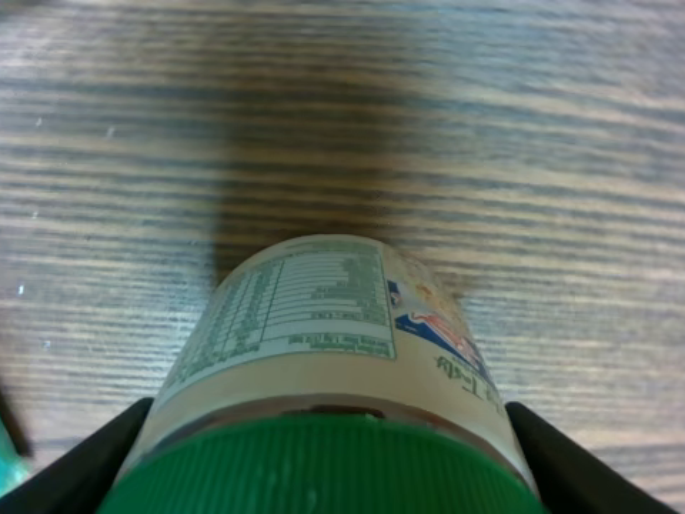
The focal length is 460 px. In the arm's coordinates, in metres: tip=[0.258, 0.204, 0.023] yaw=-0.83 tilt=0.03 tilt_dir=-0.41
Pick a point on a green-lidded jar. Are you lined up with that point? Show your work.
Green-lidded jar: pixel (328, 413)
Going straight down, the gripper lands at: (339, 339)
Error right in the image ≈ -0.002 m
Error up in the image ≈ 0.028 m, after correcting for the viewing angle (in raw pixels, the point is below the landing spot)
Image right, in the arm's axes = (cos(yaw), sin(yaw)) = (cos(-0.83), sin(-0.83)) = (0.675, -0.738)
Image up, in the arm's axes = (-sin(yaw), cos(yaw)) = (0.738, 0.675)
Move = error right × image right + error up × image up = -0.002 × (0.675, -0.738) + 0.028 × (0.738, 0.675) = (0.019, 0.020) m
Target = tip + move = (0.258, 0.204) + (0.019, 0.020) = (0.277, 0.224) m
Distance to move = √(0.019² + 0.020²) = 0.028 m
Lined up (within 0.02 m)? 0.028 ≥ 0.02, so no
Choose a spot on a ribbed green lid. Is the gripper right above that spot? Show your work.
Ribbed green lid: pixel (313, 463)
Going straight down, the gripper lands at: (339, 339)
Error right in the image ≈ -0.004 m
Error up in the image ≈ 0.027 m, after correcting for the viewing angle (in raw pixels, the point is below the landing spot)
Image right, in the arm's axes = (cos(yaw), sin(yaw)) = (cos(-0.83), sin(-0.83)) = (0.675, -0.738)
Image up, in the arm's axes = (-sin(yaw), cos(yaw)) = (0.738, 0.675)
Move = error right × image right + error up × image up = -0.004 × (0.675, -0.738) + 0.027 × (0.738, 0.675) = (0.017, 0.021) m
Target = tip + move = (0.258, 0.204) + (0.017, 0.021) = (0.275, 0.225) m
Distance to move = √(0.017² + 0.021²) = 0.027 m
Lined up (within 0.02 m)? 0.027 ≥ 0.02, so no
